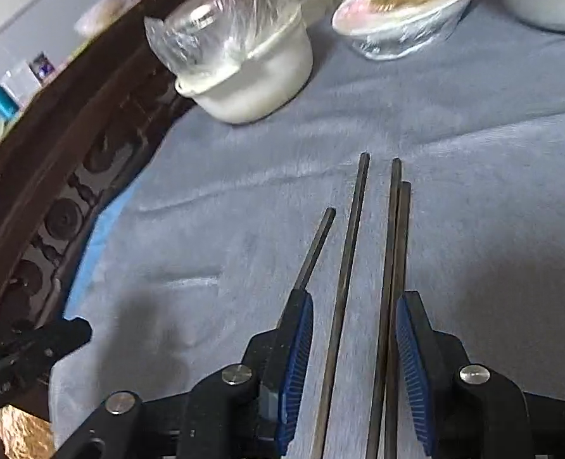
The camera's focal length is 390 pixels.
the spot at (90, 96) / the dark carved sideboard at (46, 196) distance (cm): 15.6
